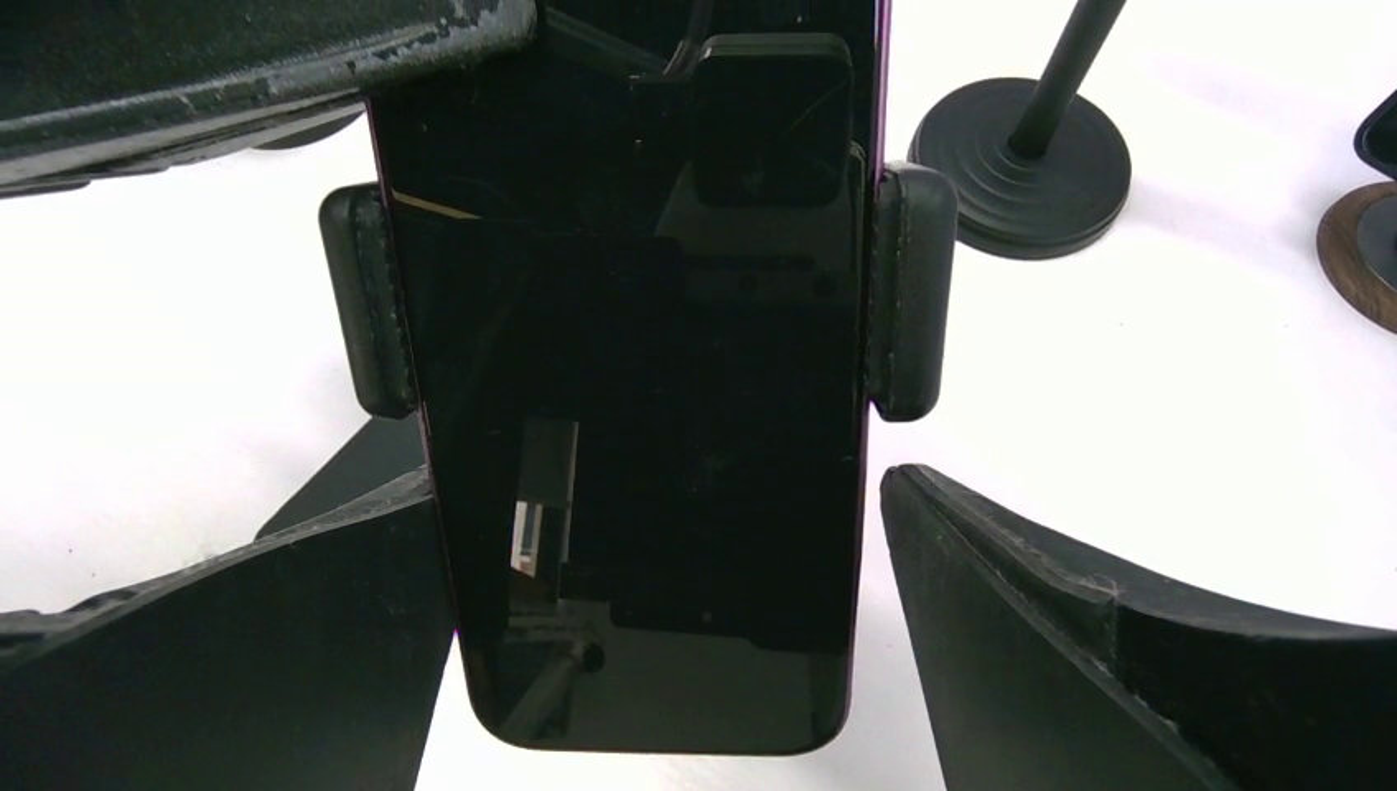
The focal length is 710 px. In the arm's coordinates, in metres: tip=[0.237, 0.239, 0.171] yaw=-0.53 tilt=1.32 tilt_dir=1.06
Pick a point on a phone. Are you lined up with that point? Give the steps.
Phone: at (628, 172)
Going straight down, the gripper lands at: (681, 479)
Gap right in the image ≈ -0.002 m
Gap up in the image ≈ 0.020 m
Image right, in the arm's axes = (cos(yaw), sin(yaw)) = (cos(-0.53), sin(-0.53)) = (0.863, -0.506)
Image up, in the arm's axes = (-sin(yaw), cos(yaw)) = (0.506, 0.863)
Move = gap right · image right + gap up · image up = -0.002 · (0.863, -0.506) + 0.020 · (0.506, 0.863) = (0.008, 0.018) m
Target = tip + move = (0.237, 0.239) + (0.008, 0.018) = (0.245, 0.257) m
Length of the move = √(0.008² + 0.018²) = 0.01970 m
Lined up (within 0.02 m)? 0.01970 < 0.02, so yes
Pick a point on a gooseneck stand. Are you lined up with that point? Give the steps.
Gooseneck stand: at (1020, 140)
Going straight down, the gripper lands at: (681, 479)
Gap right in the image ≈ 0.161 m
Gap up in the image ≈ 0.224 m
Image right, in the arm's axes = (cos(yaw), sin(yaw)) = (cos(-0.53), sin(-0.53)) = (0.863, -0.506)
Image up, in the arm's axes = (-sin(yaw), cos(yaw)) = (0.506, 0.863)
Move = gap right · image right + gap up · image up = 0.161 · (0.863, -0.506) + 0.224 · (0.506, 0.863) = (0.252, 0.112) m
Target = tip + move = (0.237, 0.239) + (0.252, 0.112) = (0.489, 0.351) m
Length of the move = √(0.252² + 0.112²) = 0.276 m
Lined up (within 0.02 m)? 0.276 ≥ 0.02, so no
